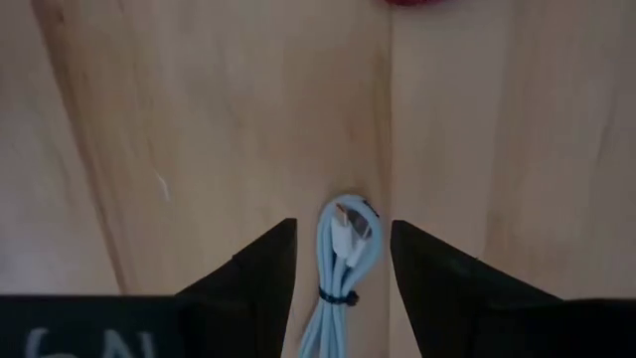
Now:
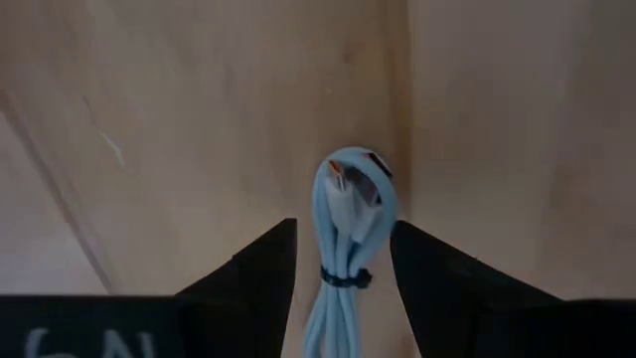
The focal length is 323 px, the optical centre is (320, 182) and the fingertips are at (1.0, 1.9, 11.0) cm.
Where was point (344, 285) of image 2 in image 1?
[337, 303]
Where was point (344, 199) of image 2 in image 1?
[344, 232]
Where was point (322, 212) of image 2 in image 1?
[325, 241]
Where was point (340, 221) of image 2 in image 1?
[340, 249]
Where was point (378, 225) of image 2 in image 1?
[368, 253]
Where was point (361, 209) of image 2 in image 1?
[356, 241]
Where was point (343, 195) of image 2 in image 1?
[344, 229]
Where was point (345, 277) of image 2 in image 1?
[338, 297]
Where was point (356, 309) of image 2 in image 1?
[345, 325]
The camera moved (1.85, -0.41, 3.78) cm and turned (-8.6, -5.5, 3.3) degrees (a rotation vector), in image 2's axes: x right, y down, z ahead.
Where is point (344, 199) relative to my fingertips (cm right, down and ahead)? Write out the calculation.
In image 1: (344, 232)
Lens distortion: small
With the camera's turn undone = (344, 232) rotated by (8.6, 5.5, -3.3) degrees = (377, 181)
Disparity in x = 377 - 344 = 33 px
Pixels from centre = 377 - 320 = 57 px
Depth = (focal length * move right - pixels from centre * move ahead) / disparity = (323 * 1.85 - 57 * 3.78) / 33 = (597.55 - 215.46) / 33 = 382.09 / 33 = 11.6 cm
Right of the camera = (x - centre x) * depth / focal length = (344 - 320) * 11.6 / 323 = 0.9 cm
Down from the camera = (y - centre y) * depth / focal length = (199 - 182) * 11.6 / 323 = 0.6 cm
From the fingertips = (right, down, depth) - fingertips = (0.9, 0.6, 11.6) - (1.0, 1.9, 11.0) = (-0.1, -1.3, 0.6) cm
Would closing now pinch that exact spot? maybe
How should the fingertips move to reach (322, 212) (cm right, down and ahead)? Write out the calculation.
In image 1: (325, 241)
Lens distortion: small
With the camera's turn undone = (325, 241) rotated by (8.6, 5.5, -3.3) degrees = (358, 191)
Disparity in x = 358 - 322 = 36 px
Pixels from centre = 358 - 320 = 38 px
Depth = (focal length * move right - pixels from centre * move ahead) / disparity = (323 * 1.85 - 38 * 3.78) / 36 = (597.55 - 143.64) / 36 = 453.91 / 36 = 12.6 cm
Right of the camera = (x - centre x) * depth / focal length = (322 - 320) * 12.6 / 323 = 0.1 cm
Down from the camera = (y - centre y) * depth / focal length = (212 - 182) * 12.6 / 323 = 1.2 cm
From the fingertips = (right, down, depth) - fingertips = (0.1, 1.2, 12.6) - (1.0, 1.9, 11.0) = (-0.9, -0.7, 1.6) cm
Would closing now pinch that exact spot? no
